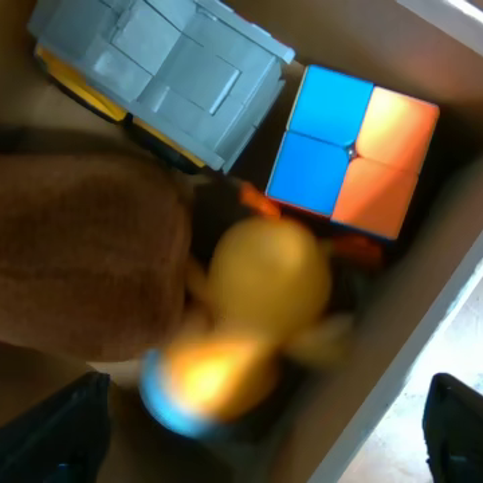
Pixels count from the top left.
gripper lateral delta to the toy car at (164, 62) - left 30 mm
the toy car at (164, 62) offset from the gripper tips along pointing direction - 80 mm
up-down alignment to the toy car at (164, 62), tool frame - up 63 mm
